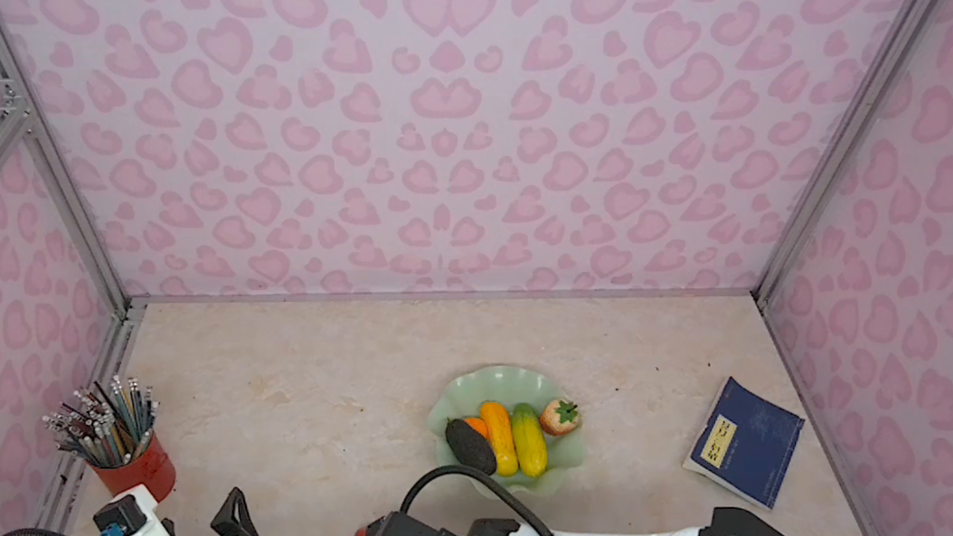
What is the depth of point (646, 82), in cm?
96.9
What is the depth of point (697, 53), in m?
0.94
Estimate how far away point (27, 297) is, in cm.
100.6
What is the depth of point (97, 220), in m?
1.14
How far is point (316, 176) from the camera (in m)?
1.07
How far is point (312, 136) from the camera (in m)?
1.03
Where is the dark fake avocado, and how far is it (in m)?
(462, 437), 0.965 m
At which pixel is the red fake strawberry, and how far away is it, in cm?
(561, 416), 96.4 cm
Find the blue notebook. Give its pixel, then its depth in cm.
(748, 440), 102.5 cm
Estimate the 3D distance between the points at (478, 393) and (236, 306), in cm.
48.5
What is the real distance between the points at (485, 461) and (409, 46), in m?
0.58
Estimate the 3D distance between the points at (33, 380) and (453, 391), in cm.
63.6
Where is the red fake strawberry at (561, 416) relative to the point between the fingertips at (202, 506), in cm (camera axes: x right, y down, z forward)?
44.0, -7.7, 23.3
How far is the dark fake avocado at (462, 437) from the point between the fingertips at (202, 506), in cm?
38.3
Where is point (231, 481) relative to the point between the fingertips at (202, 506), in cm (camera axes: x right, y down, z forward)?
-4.0, 2.3, 26.9
